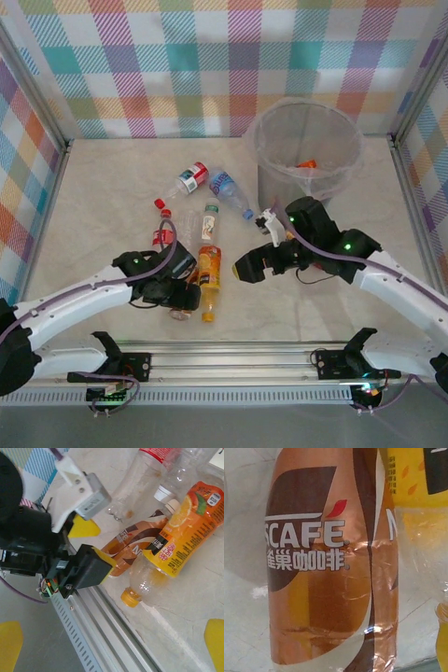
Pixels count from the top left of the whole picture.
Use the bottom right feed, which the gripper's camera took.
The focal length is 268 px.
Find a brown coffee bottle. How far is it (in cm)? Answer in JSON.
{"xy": [328, 576], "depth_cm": 9.6}
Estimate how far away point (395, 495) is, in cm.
11.5
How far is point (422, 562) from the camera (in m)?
0.118
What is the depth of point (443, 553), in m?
0.111
